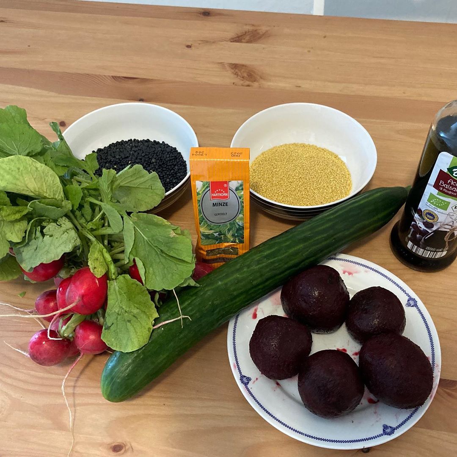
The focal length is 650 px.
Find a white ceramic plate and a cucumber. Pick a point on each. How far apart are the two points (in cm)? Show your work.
White ceramic plate: pixel (285, 391), depth: about 58.4 cm
Cucumber: pixel (247, 285), depth: about 59.8 cm
Gap across the image: about 10.0 cm
Depth gap = 59.8 - 58.4 = 1.4 cm
Total distance = sqrt(gap across the image^2 + depth gap^2) = sqrt(10.0^2 + 1.4^2) = 10.1 cm
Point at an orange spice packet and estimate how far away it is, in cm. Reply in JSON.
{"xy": [220, 202], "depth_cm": 61.4}
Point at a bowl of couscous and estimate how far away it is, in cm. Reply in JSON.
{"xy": [306, 158], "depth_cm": 73.7}
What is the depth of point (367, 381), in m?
0.56
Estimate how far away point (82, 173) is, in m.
0.62
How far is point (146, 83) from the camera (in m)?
0.84
